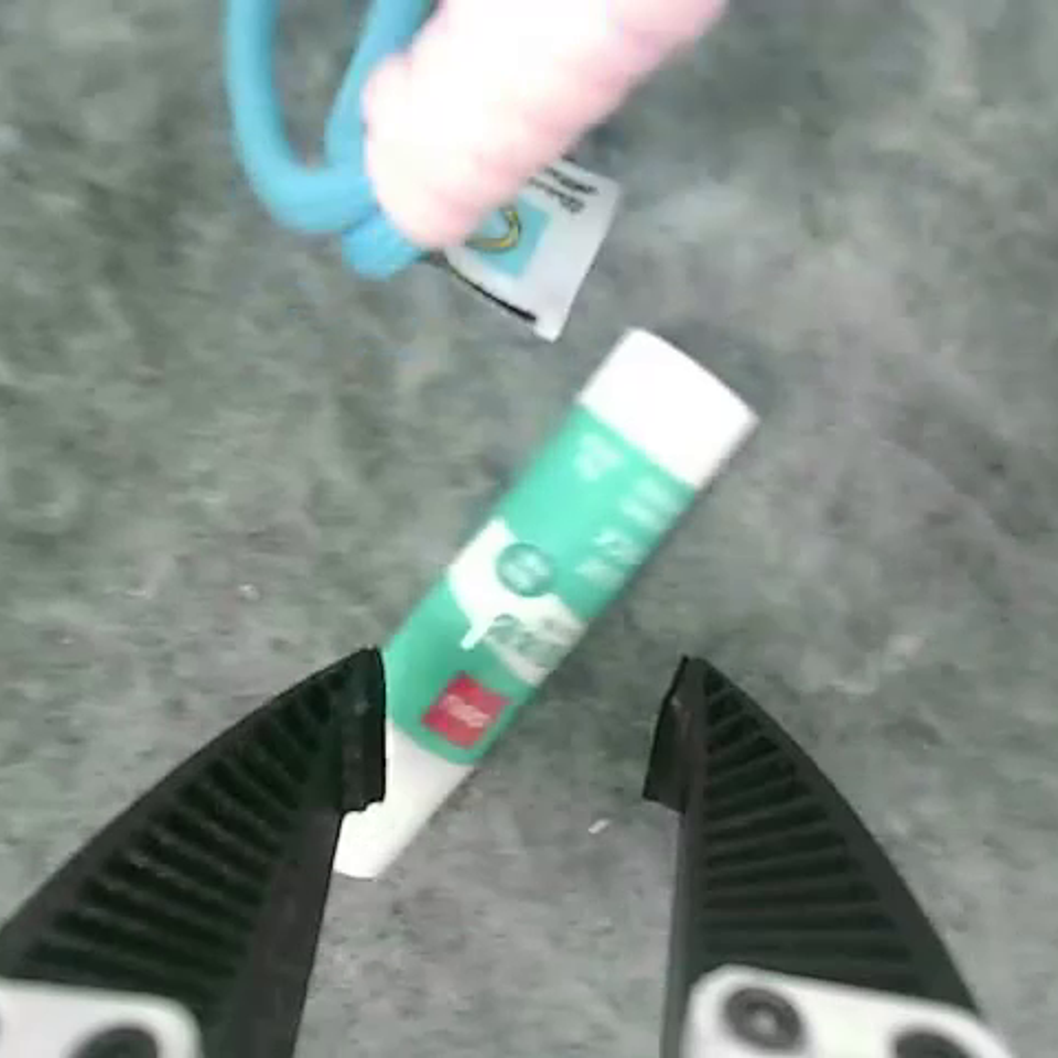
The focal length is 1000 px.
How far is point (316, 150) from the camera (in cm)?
13.8
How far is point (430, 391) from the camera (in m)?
0.14
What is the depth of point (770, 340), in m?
0.14
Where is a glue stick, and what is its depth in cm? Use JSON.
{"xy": [651, 430], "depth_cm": 12.6}
